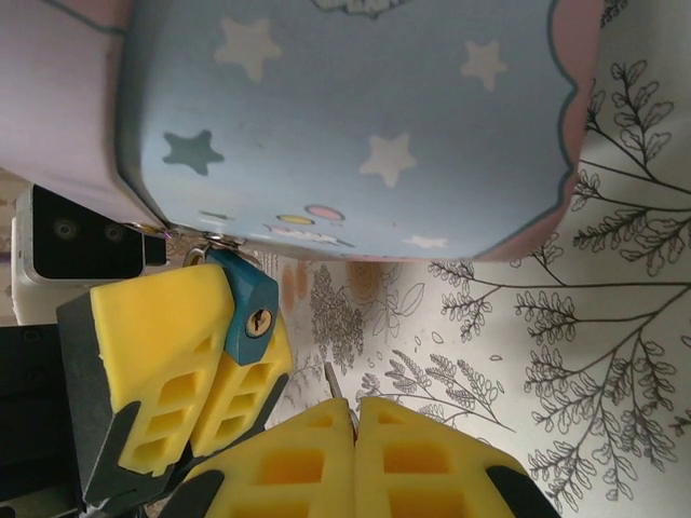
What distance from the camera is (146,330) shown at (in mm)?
105

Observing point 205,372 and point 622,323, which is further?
point 205,372

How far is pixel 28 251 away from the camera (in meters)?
0.156

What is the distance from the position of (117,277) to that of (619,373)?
0.179 meters

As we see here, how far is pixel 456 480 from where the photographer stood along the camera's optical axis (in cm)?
6.1

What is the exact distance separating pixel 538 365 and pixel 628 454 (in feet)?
0.088

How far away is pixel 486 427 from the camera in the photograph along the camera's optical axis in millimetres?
125

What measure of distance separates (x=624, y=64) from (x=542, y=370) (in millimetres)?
72

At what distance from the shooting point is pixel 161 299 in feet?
0.354

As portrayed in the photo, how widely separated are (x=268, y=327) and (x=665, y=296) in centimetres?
9.0

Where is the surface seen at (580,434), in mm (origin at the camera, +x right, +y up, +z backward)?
(53, -40, -96)

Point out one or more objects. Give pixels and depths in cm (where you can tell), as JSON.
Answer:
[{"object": "little teal padlock", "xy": [251, 307], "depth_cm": 10.7}, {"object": "blue cartoon tin", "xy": [356, 119]}, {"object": "thin metal key", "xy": [330, 380]}]

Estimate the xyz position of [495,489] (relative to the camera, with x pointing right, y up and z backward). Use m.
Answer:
(0.020, -0.032, -0.058)

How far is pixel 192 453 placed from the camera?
5.35 inches

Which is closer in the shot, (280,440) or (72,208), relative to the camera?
(280,440)

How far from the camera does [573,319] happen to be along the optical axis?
97mm

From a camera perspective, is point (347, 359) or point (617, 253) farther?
point (347, 359)

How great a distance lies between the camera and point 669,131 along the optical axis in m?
0.078
